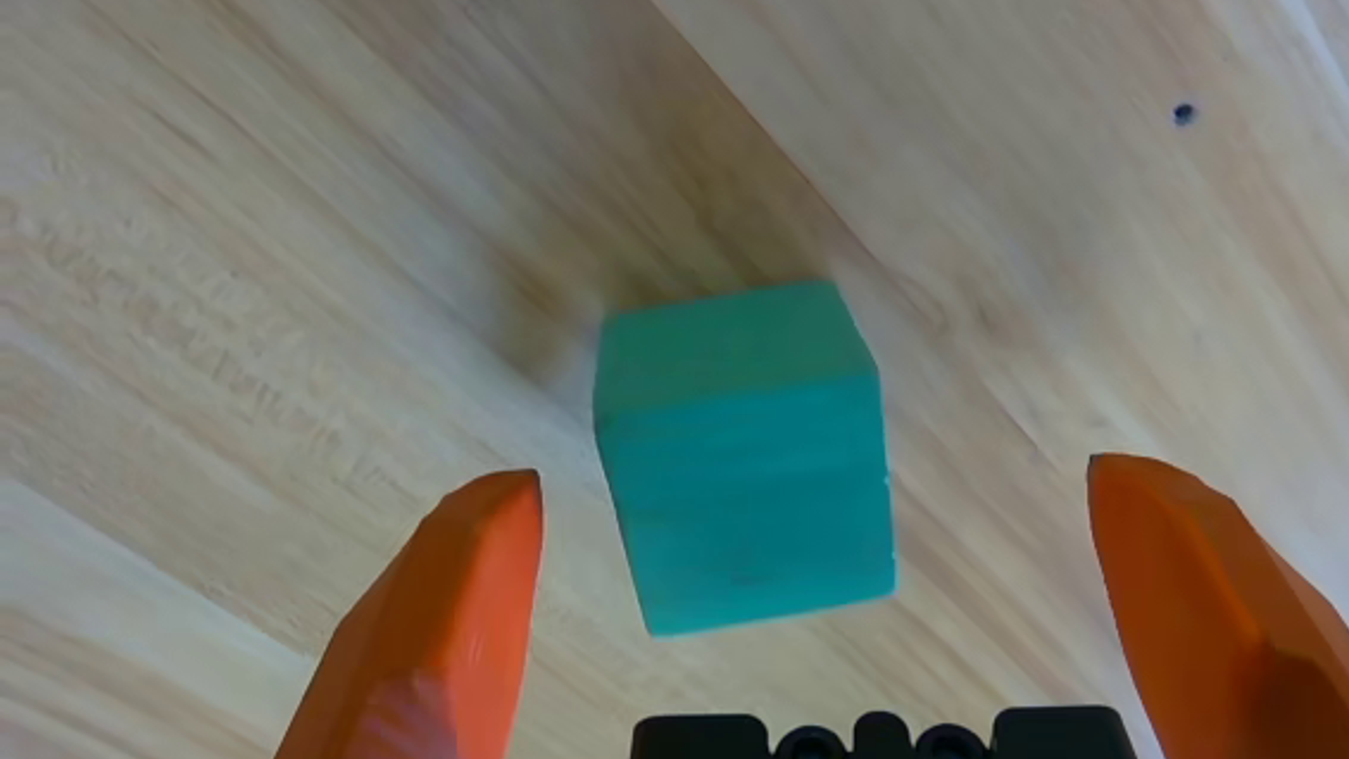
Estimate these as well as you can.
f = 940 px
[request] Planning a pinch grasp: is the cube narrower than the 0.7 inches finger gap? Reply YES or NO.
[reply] NO
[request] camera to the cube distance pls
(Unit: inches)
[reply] 5.2
